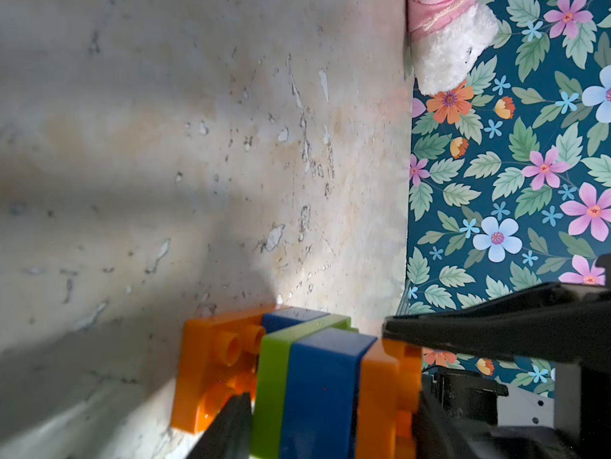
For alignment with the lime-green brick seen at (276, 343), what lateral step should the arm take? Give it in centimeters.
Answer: 1.7cm to the left
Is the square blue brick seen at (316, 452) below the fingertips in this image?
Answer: yes
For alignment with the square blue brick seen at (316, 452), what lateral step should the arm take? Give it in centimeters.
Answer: 0.5cm to the left
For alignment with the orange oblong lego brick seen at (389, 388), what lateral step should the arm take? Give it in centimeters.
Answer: 1.4cm to the right
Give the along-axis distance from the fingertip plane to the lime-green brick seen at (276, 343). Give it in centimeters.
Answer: 0.9cm
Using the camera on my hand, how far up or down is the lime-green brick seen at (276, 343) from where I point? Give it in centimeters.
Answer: 1.5cm up
